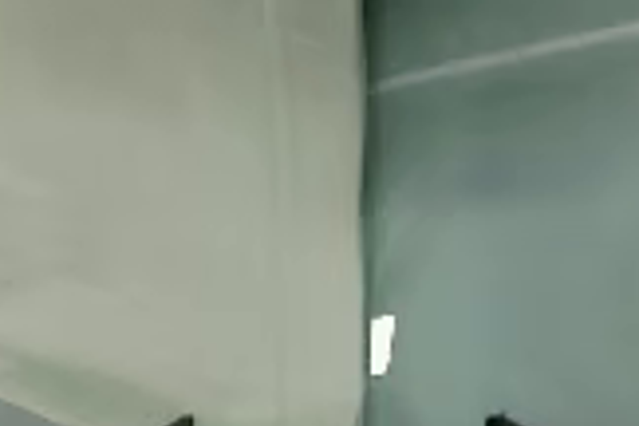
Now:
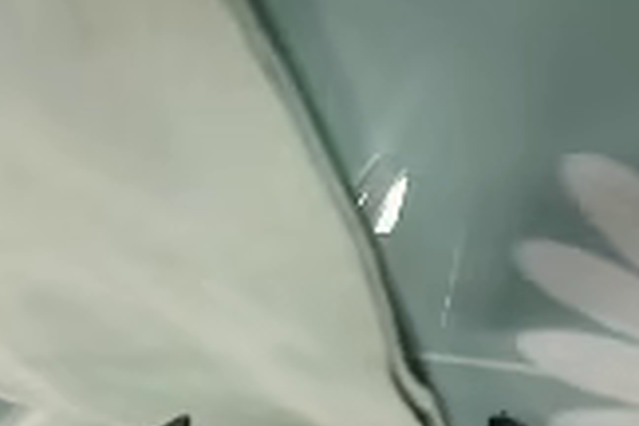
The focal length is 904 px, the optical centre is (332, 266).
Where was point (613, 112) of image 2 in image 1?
out of view
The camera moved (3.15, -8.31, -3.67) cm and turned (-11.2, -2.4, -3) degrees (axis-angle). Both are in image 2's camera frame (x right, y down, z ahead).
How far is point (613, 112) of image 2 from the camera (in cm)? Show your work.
Same point in image 1: out of view, so can't triangulate
Depth: about 14.4 cm
